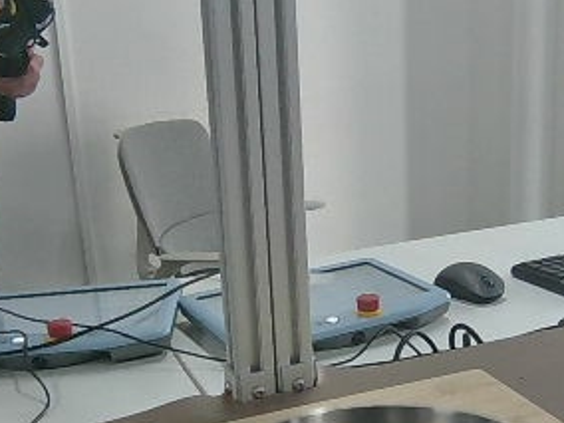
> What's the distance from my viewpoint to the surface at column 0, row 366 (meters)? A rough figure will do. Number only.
1.07
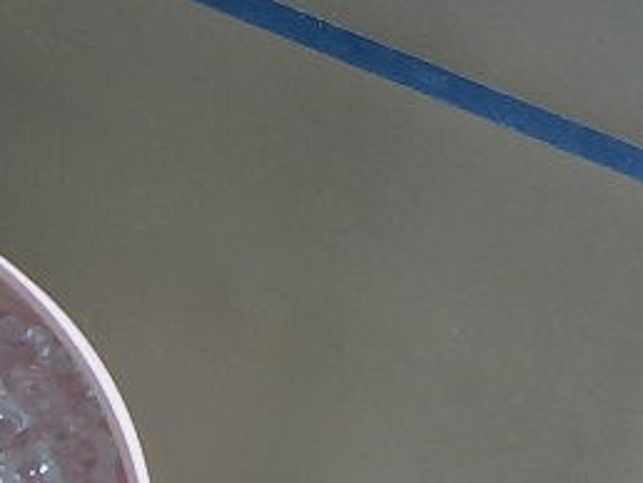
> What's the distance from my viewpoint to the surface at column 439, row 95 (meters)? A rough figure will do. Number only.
0.37
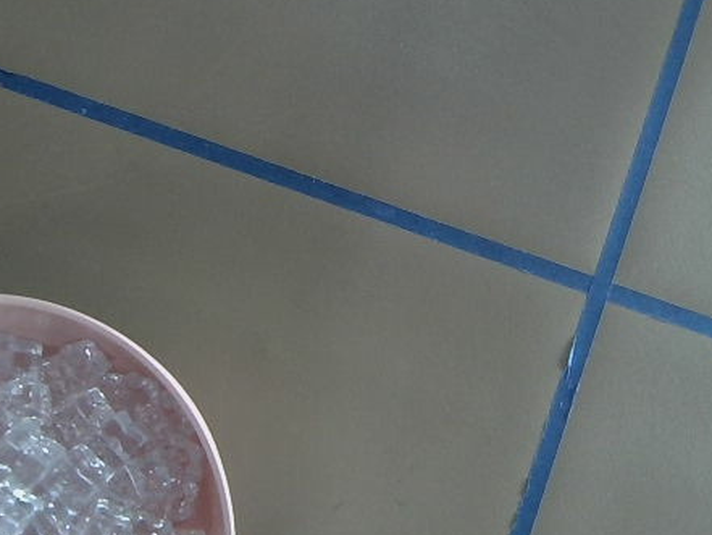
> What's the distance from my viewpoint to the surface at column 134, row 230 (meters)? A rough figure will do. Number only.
0.39
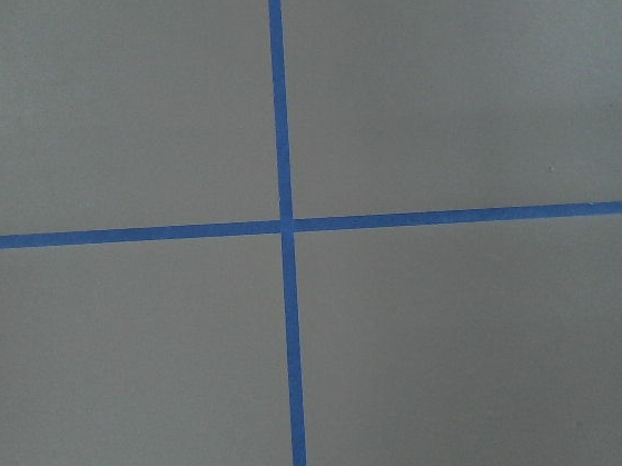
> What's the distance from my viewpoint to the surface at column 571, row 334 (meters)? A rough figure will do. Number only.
0.39
